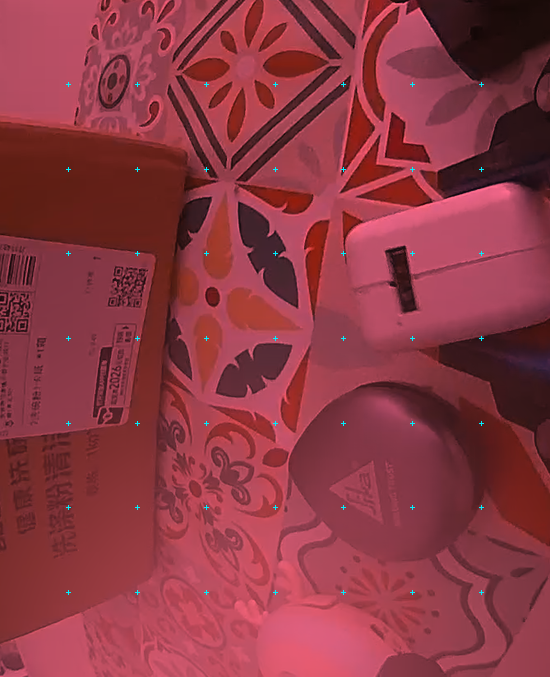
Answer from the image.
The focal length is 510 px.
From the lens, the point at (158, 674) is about 307 mm away.
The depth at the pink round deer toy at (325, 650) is 154 mm.
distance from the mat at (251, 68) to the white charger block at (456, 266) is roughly 125 mm
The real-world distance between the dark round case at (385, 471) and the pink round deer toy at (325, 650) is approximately 81 mm.
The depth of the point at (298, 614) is 170 mm.
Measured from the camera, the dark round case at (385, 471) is 128 mm away.
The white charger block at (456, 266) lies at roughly 94 mm from the camera.
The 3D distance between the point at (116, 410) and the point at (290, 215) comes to 108 mm.
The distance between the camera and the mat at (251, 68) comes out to 171 mm.
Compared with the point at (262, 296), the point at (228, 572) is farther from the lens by 41 mm.
